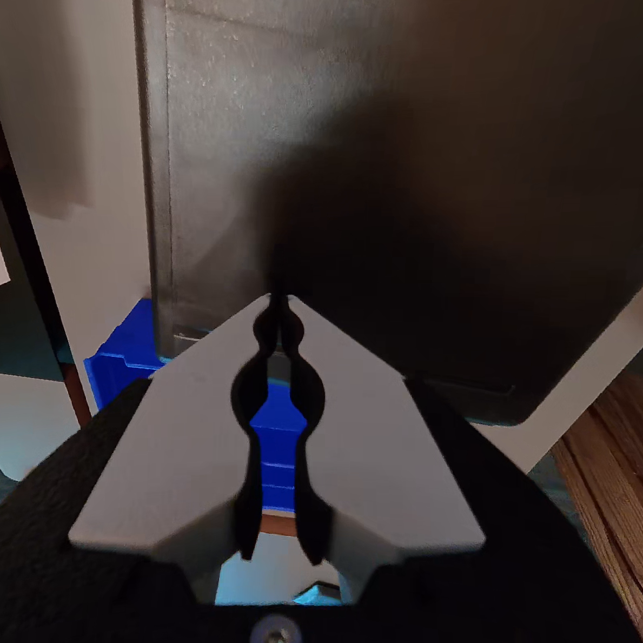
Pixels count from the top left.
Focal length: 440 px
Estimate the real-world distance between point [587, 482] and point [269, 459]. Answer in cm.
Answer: 76.3
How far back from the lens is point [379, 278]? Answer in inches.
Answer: 5.7
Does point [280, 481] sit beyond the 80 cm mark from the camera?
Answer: Nope
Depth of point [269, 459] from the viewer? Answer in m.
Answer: 0.509
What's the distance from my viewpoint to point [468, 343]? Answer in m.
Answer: 0.161
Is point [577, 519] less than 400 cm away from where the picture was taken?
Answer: Yep
